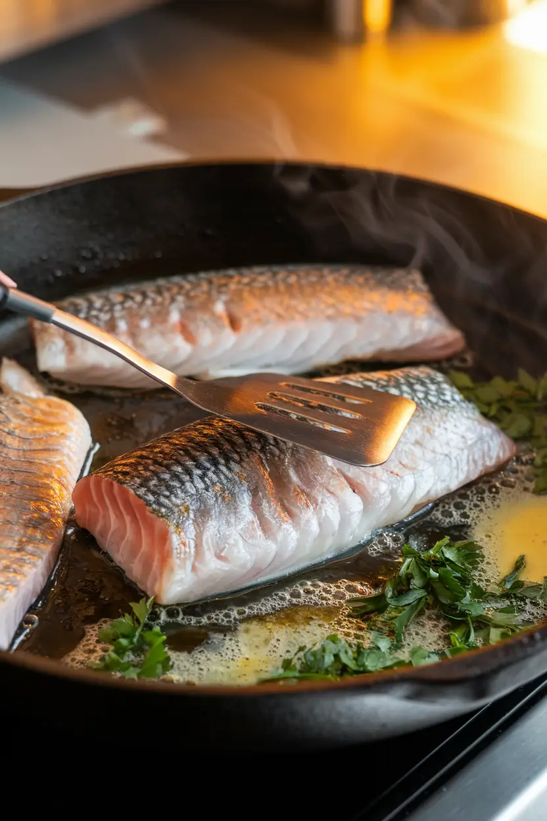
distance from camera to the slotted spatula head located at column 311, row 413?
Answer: 19.6 in
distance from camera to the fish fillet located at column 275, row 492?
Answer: 19.1 in
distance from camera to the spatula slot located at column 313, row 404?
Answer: 19.8 in
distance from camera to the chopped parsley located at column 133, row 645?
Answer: 17.6 in
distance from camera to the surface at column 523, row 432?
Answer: 21.6 in
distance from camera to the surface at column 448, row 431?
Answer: 20.7 in
